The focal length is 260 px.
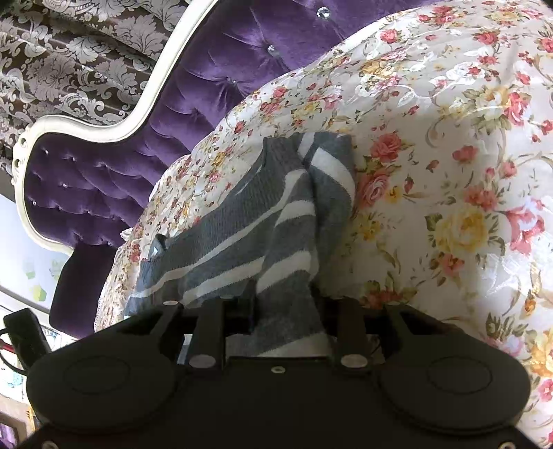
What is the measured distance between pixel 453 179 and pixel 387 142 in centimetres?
5.9

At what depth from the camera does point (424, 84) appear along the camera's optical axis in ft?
0.505

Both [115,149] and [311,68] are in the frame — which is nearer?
[311,68]

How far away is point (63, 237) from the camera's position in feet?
2.160

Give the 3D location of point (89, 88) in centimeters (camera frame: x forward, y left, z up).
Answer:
(43.3, 46.6, 33.9)

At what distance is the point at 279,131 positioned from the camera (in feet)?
0.909

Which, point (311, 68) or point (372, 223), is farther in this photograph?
point (311, 68)

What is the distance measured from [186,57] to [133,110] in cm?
22.6

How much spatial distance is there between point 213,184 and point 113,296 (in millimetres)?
417

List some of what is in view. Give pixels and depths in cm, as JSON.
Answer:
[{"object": "purple tufted backrest", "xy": [104, 173], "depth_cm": 59.7}, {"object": "floral cloth", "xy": [449, 173], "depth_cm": 12.0}]

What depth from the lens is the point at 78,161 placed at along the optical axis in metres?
0.561

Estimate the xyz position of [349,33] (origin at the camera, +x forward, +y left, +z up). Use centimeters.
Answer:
(26.5, -9.3, 25.8)

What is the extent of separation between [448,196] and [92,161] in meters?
0.787

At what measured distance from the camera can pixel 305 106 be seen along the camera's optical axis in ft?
0.856

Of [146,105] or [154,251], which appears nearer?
[154,251]

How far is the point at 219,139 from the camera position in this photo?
40.4 centimetres

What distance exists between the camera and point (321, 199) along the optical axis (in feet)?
0.500

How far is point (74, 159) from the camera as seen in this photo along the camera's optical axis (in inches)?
21.89
